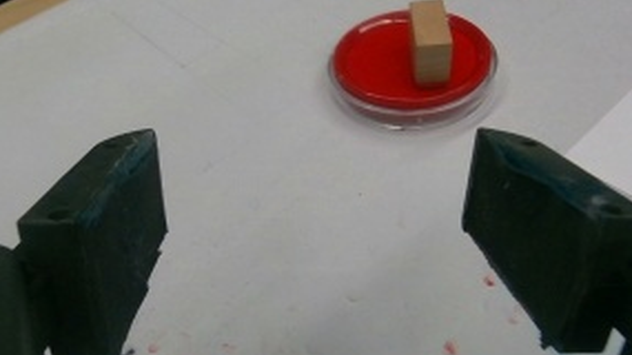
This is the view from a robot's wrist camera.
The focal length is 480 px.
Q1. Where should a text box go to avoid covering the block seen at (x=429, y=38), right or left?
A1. left

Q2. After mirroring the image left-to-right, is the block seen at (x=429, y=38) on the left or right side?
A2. left

